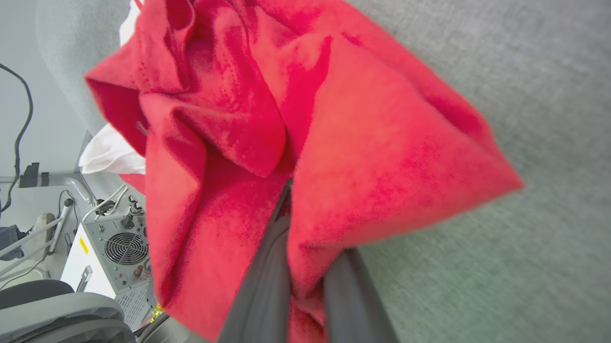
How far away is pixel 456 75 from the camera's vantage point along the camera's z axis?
3.47 inches

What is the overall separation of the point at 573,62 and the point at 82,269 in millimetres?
881

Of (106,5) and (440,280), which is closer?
(440,280)

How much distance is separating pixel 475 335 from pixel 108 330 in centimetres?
32.0

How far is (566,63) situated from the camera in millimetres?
74

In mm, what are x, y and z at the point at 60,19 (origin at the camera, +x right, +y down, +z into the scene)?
(-295, -183, 273)

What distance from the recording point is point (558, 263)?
76 millimetres

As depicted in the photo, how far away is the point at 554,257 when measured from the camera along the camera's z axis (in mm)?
77

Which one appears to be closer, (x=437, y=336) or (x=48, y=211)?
(x=437, y=336)

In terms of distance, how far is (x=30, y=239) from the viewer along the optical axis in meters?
0.864

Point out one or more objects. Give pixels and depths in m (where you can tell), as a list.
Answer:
- round fan [119,252]: 0.600 m
- red garment [384,158]

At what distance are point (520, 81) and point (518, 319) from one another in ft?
0.270

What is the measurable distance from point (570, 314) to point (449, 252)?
4.0cm

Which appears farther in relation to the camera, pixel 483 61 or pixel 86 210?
pixel 86 210

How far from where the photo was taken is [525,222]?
0.080 metres

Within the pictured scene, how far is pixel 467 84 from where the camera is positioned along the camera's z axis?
3.42 inches

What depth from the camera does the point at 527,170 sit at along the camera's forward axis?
8.0 cm

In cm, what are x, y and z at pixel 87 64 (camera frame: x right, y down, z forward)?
(-22.0, -10.8, 23.6)
